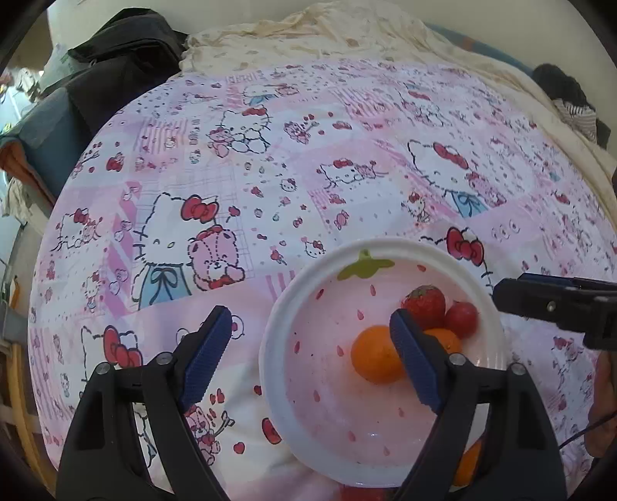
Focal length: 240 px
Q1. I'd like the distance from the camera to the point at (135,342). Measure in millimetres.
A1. 139mm

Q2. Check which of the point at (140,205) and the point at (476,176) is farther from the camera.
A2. the point at (476,176)

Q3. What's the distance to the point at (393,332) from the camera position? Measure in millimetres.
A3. 108mm

